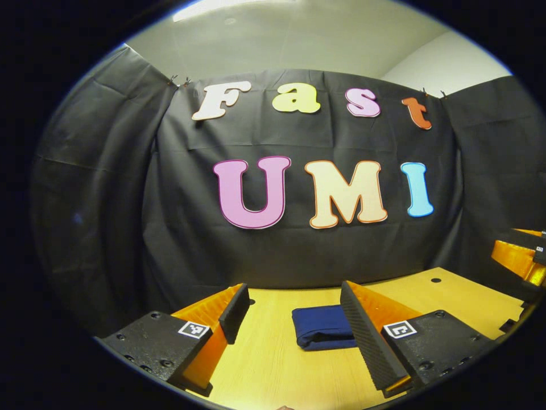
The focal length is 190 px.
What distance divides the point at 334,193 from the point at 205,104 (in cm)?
73.5

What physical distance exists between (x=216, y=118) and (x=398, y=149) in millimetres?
800

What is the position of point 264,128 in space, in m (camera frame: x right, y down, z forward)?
(-0.042, -0.339, 0.663)

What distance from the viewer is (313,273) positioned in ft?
2.191

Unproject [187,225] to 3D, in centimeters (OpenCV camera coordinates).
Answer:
(-37.3, 9.8, 72.3)

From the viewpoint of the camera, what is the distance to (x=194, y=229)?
28.29 inches

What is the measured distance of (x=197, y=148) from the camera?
69.5 cm

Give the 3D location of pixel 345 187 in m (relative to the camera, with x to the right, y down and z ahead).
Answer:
(0.268, -0.075, 0.634)

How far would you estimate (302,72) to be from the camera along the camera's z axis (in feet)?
2.087

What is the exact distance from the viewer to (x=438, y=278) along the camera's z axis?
19.26 inches

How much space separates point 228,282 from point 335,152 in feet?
2.477

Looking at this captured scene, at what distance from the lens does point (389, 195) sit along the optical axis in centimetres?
61.6

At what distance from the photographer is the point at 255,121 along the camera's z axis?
0.667 meters

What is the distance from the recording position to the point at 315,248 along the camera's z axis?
0.661 m

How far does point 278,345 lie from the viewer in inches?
14.13

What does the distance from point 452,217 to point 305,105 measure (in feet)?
3.052

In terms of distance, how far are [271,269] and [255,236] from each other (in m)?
0.171

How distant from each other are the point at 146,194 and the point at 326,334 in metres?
0.920
